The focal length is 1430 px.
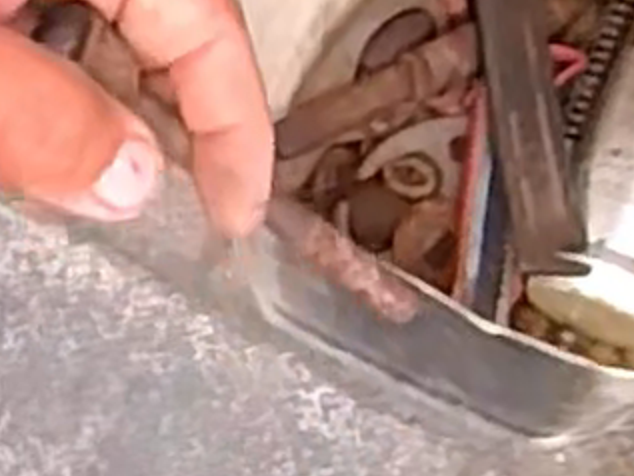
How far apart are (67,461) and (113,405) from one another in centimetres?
2.8

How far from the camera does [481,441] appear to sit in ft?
1.840

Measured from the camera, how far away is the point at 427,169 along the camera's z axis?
0.565 m

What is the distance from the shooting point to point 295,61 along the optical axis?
54.9 cm

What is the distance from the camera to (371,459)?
0.560 m

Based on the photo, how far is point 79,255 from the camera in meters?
0.580

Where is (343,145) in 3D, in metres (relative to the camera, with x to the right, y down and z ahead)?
(0.010, -0.036, 0.563)

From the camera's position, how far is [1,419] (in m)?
0.567

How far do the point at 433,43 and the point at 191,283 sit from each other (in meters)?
0.135

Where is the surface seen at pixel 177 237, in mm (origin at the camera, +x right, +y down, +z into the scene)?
(-57, 0, 586)

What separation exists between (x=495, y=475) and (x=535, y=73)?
0.515ft

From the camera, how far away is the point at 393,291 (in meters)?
0.404

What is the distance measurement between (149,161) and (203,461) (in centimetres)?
26.4

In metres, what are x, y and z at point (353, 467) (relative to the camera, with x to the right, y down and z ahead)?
(0.014, 0.090, 0.559)

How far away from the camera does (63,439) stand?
56.4 centimetres

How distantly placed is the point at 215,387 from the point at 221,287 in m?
0.040

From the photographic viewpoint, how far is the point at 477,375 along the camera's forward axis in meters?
0.473

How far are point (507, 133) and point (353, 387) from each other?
11.8 centimetres
